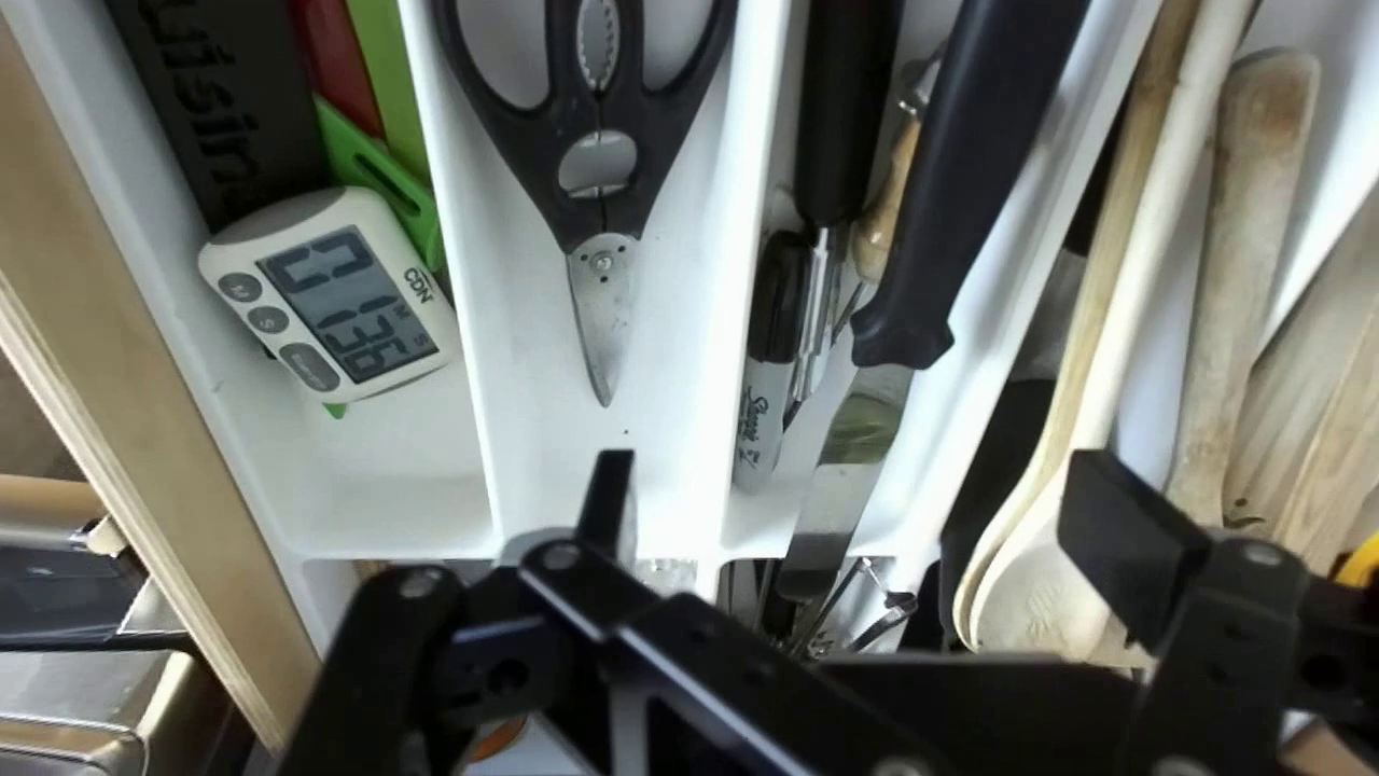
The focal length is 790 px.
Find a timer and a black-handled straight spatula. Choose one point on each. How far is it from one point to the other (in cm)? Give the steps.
Timer: pixel (329, 292), depth ~ 26.7 cm
Black-handled straight spatula: pixel (916, 303), depth ~ 24.2 cm
Offset across the image ~ 19.1 cm
Depth offset = 26.7 - 24.2 = 2.5 cm
Distance = sqrt(offset across the image**2 + depth offset**2) = sqrt(19.1**2 + 2.5**2) = 19.3 cm
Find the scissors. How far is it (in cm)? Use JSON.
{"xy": [538, 152], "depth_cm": 23.3}
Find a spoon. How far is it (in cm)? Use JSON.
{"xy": [1125, 323], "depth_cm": 25.6}
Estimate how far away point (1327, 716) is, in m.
0.12
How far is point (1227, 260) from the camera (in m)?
0.26
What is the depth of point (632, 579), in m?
0.11
